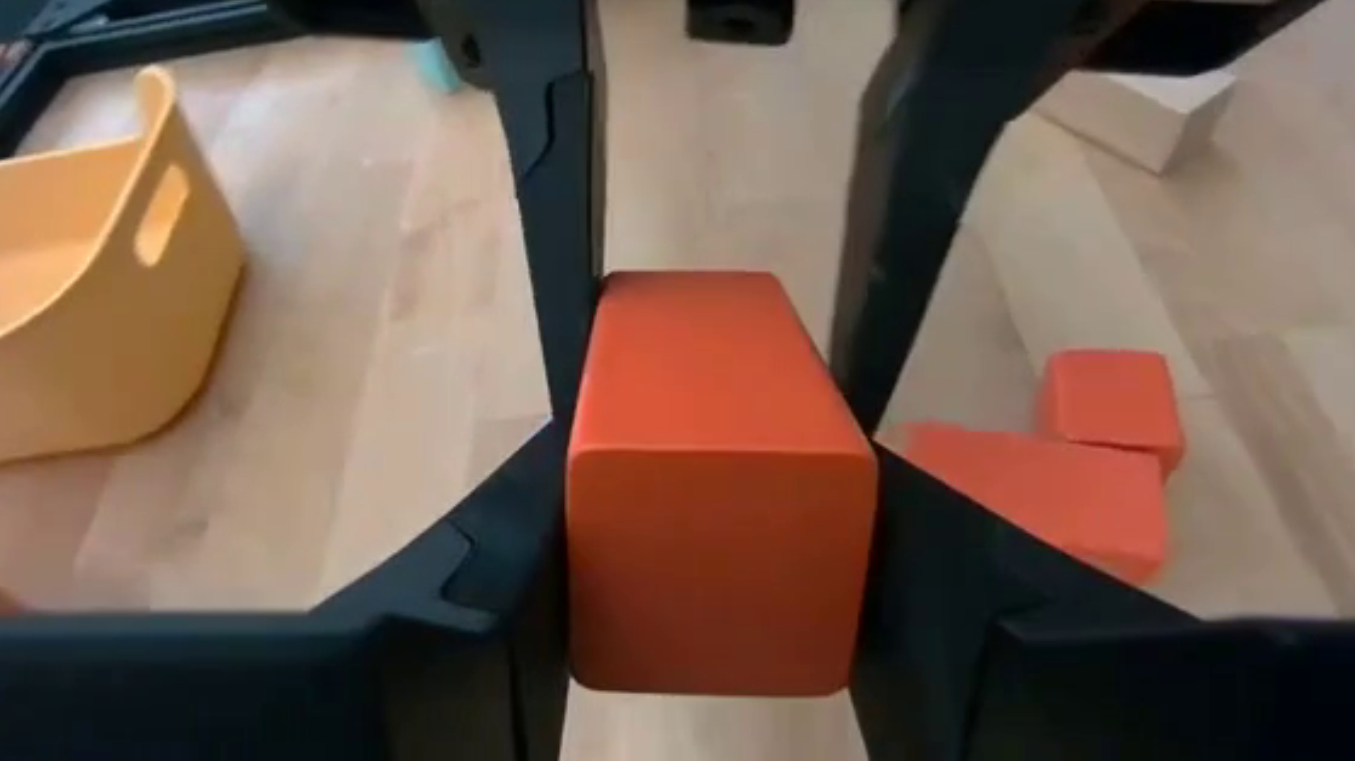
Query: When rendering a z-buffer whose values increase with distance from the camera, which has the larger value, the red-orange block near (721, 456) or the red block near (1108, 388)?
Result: the red block
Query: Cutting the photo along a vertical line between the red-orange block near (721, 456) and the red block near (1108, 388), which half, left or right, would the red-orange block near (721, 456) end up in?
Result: left
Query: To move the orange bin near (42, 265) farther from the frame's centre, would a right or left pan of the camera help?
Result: right
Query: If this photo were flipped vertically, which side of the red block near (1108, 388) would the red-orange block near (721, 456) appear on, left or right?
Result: left
